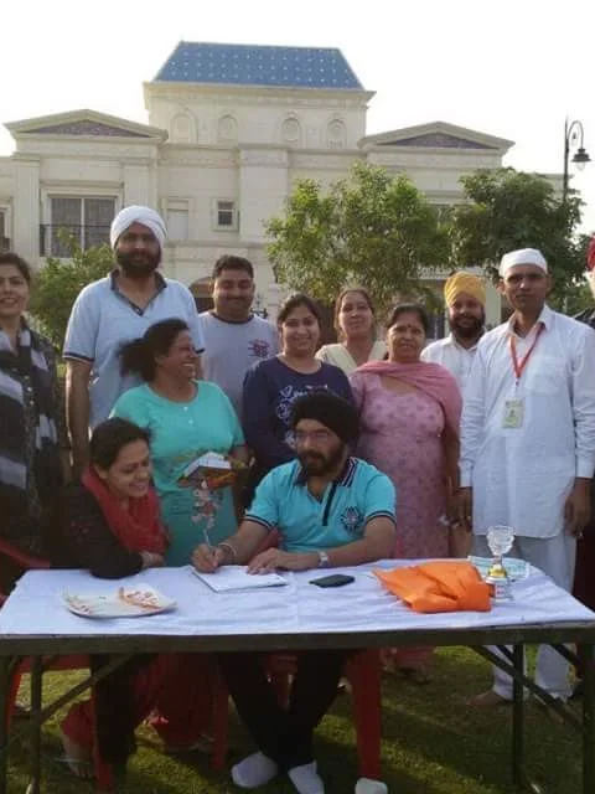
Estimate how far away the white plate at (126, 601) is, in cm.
340.2
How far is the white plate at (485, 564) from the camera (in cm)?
388.9
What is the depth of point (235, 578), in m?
3.744
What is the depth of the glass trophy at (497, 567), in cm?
379.1
